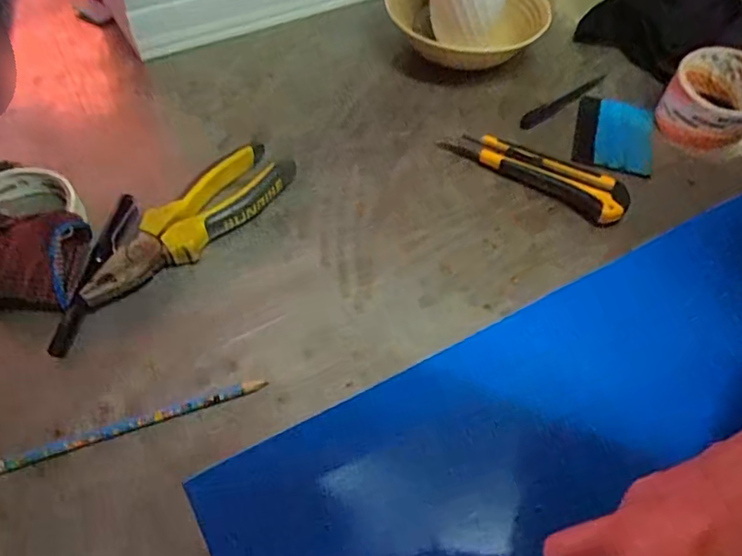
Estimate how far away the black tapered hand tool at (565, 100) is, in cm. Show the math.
Opposite edges: (519, 126), (604, 77)
Real size across the view ≈ 10.0 cm
Size in pixels = √((604 − 519)² + (126 − 77)²) = 98 px
Focal length ≈ 560 px
Distance = focal length × real size ÷ size in pixels = 560 × 10.0 ÷ 98 = 57.1 cm
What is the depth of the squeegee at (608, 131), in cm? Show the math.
Opposite edges: (574, 131), (653, 143)
Real size across the view ≈ 7.7 cm
Size in pixels = √((653 − 574)² + (143 − 131)²) = 80 px
Distance = focal length × real size ÷ size in pixels = 560 × 7.7 ÷ 80 = 53.9 cm
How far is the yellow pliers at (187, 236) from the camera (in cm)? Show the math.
Opposite edges: (85, 302), (289, 159)
Real size across the view ≈ 19.3 cm
Size in pixels = √((289 − 85)² + (302 − 159)²) = 249 px
Distance = focal length × real size ÷ size in pixels = 560 × 19.3 ÷ 249 = 43.4 cm
